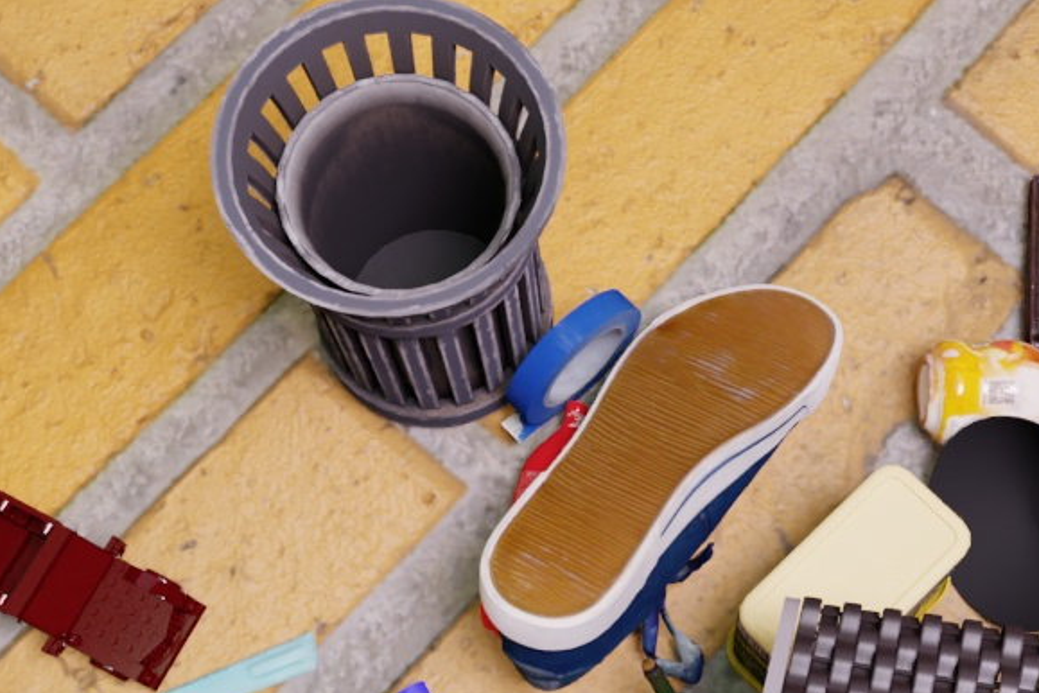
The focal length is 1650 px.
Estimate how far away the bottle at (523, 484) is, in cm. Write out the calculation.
Endpoints: (576, 400), (483, 627)
True size ~ 14.0 cm
Apparent size = sqrt((576 - 483)**2 + (627 - 400)**2) = 245 px
Depth = focal length * true size / apparent size = 1650 * 14.0 / 245 = 94.3 cm
